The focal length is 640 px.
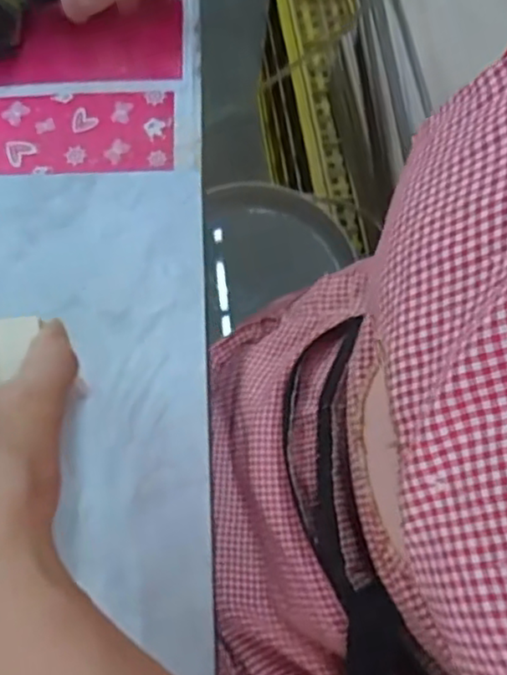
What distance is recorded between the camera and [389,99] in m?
0.73

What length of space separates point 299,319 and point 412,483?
0.781ft

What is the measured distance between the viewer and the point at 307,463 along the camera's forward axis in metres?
0.38

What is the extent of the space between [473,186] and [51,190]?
1.058ft

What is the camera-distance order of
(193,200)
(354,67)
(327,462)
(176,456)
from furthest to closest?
(354,67) → (193,200) → (176,456) → (327,462)

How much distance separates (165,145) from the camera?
46.8 cm

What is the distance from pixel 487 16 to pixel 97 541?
606 mm

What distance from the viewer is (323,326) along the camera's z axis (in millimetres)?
427

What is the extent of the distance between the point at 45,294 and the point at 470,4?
508 mm

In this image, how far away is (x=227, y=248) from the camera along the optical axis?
1.08 m

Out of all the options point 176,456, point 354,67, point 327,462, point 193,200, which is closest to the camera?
point 327,462

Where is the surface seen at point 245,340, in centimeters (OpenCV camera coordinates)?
(-0.8, 0.1, 49.2)

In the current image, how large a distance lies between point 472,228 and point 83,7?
13.98 inches

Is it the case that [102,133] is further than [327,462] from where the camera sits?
Yes

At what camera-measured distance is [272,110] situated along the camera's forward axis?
47.20 inches

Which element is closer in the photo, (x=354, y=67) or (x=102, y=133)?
(x=102, y=133)

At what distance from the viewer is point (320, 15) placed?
1.01 metres

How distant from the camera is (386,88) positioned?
72.9 cm

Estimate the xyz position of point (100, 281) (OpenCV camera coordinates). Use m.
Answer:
(-0.104, -0.039, 0.425)

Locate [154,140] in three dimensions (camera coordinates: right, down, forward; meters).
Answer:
(-0.075, -0.148, 0.472)

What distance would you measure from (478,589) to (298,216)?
724 millimetres

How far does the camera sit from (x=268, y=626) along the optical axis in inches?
15.16

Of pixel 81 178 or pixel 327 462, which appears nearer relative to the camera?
pixel 327 462
